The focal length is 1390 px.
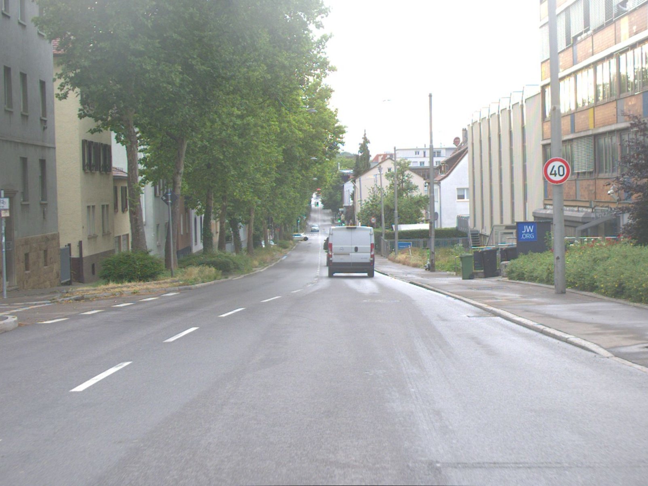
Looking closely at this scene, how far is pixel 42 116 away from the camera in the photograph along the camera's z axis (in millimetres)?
50429

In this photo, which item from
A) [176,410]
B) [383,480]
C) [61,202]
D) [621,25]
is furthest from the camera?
[621,25]

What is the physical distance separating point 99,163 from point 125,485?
55.8 m

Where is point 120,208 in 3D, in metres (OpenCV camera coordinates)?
(-10.07, -1.70, 69.01)

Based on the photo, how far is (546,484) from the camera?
8111 millimetres

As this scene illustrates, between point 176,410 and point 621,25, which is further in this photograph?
point 621,25

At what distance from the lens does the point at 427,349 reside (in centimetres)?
1738

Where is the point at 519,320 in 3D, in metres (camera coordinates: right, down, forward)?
(3.28, 1.28, 23.21)

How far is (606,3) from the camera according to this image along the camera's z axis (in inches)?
2471

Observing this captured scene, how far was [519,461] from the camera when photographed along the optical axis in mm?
8931

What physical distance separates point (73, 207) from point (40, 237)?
11591 millimetres

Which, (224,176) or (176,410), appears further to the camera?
(224,176)

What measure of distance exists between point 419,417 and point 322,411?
2.65 feet

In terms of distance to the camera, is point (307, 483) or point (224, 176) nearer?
point (307, 483)

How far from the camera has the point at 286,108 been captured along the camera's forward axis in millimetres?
72164

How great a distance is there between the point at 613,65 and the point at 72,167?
24448 mm

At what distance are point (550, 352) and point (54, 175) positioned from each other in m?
38.6

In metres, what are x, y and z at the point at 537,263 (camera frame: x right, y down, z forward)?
(6.33, 0.61, 41.05)

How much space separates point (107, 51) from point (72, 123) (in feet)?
72.8

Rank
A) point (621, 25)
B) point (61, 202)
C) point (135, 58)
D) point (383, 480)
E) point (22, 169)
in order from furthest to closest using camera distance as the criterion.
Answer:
point (621, 25), point (61, 202), point (22, 169), point (135, 58), point (383, 480)

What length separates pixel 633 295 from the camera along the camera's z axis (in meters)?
27.6

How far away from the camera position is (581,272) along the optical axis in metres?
32.7

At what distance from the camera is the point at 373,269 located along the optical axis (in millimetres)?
60780
